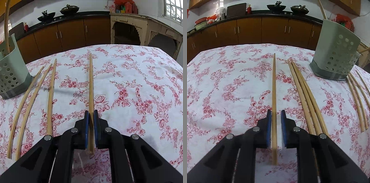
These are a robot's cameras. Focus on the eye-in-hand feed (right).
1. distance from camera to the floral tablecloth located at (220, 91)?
5.6 inches
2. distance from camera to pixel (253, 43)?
46.7 inches
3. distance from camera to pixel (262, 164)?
3.2 inches
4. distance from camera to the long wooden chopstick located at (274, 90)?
6.2 inches
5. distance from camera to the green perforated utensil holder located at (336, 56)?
6.1 inches
